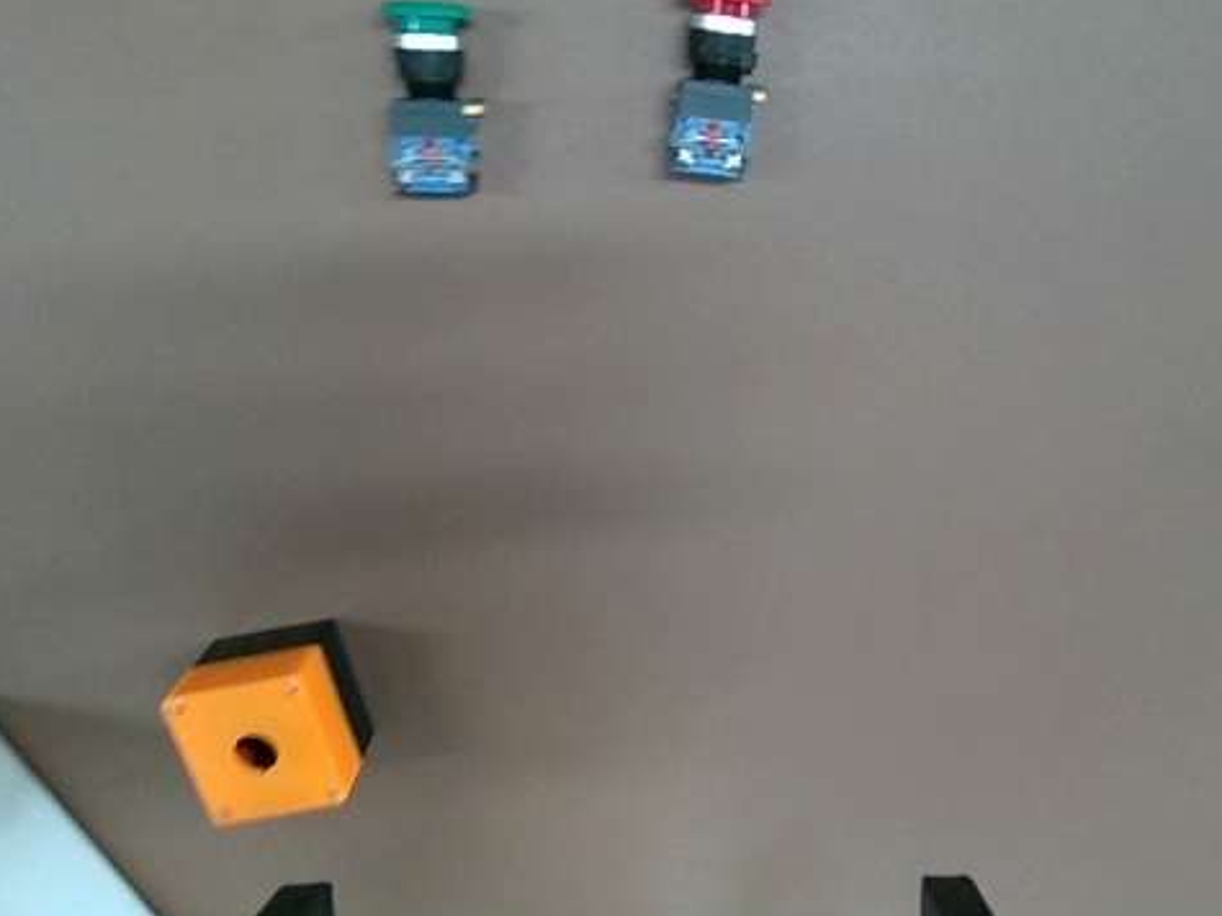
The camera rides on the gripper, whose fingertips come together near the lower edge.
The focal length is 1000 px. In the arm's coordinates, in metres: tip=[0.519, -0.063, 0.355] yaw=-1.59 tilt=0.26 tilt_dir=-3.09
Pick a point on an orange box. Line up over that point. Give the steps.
Orange box: pixel (268, 724)
Where the gripper would land: (652, 388)
Offset right in the image ~ -0.196 m
Offset up in the image ~ -0.155 m
Image right, in the arm's axes = (cos(yaw), sin(yaw)) = (cos(-1.59), sin(-1.59)) = (-0.019, -1.000)
Image up, in the arm's axes = (-sin(yaw), cos(yaw)) = (1.000, -0.019)
Move = offset right * image right + offset up * image up = -0.196 * (-0.019, -1.000) + (-0.155) * (1.000, -0.019) = (-0.151, 0.199) m
Goal = tip + move = (0.519, -0.063) + (-0.151, 0.199) = (0.368, 0.136) m
Distance to move = sqrt((-0.151)**2 + 0.199**2) = 0.250 m
Lined up to begin with (within 0.02 m)? 0.250 >= 0.02, so no
